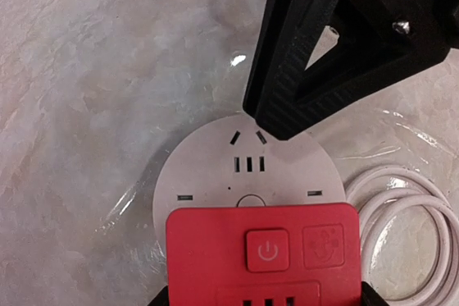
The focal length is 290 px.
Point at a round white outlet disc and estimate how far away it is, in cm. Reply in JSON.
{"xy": [207, 164], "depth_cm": 14.5}
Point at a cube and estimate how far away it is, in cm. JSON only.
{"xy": [265, 270], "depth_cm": 7.7}
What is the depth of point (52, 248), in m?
0.153
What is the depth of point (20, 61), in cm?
19.0
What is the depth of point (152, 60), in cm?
19.8
